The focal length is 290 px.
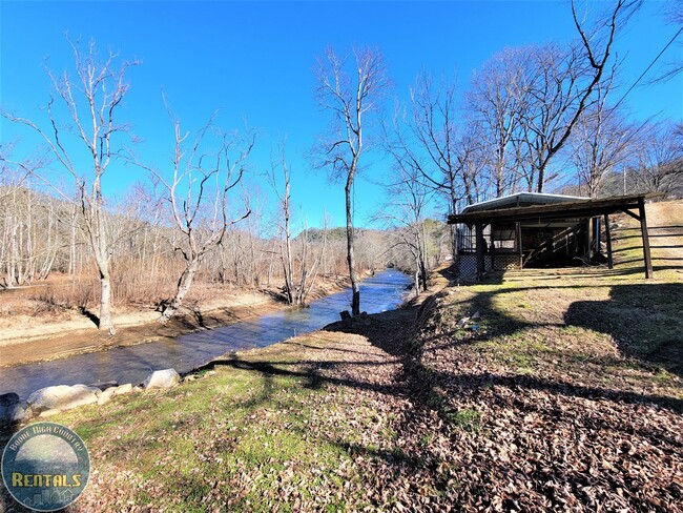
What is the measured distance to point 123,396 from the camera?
614cm

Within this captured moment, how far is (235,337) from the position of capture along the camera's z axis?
15555mm

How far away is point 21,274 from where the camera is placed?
2439 cm

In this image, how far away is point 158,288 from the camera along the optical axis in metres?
21.1

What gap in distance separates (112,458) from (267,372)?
11.0 feet

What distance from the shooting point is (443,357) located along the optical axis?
619cm

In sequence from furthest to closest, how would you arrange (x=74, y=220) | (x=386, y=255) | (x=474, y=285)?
(x=386, y=255)
(x=74, y=220)
(x=474, y=285)

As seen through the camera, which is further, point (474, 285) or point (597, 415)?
point (474, 285)

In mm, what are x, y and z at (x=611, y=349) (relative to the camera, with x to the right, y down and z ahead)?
(4689, 1618, 5129)

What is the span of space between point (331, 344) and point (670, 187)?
50.3m

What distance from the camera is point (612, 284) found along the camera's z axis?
336 inches

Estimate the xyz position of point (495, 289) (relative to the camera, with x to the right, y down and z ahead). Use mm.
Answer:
(4997, 1074, 9570)

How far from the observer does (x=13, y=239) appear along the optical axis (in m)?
24.1

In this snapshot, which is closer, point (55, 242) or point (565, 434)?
point (565, 434)

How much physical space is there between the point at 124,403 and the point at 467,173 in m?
24.1

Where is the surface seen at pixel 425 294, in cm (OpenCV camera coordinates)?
(574, 263, 2025)

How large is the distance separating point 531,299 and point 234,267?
30.8m

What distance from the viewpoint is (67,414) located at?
208 inches

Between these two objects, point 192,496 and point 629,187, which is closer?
point 192,496

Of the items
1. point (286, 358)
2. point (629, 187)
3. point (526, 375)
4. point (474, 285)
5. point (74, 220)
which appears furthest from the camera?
point (629, 187)

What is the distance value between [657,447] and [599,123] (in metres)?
27.4

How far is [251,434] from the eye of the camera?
4.29 m

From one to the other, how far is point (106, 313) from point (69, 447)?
13.9 m
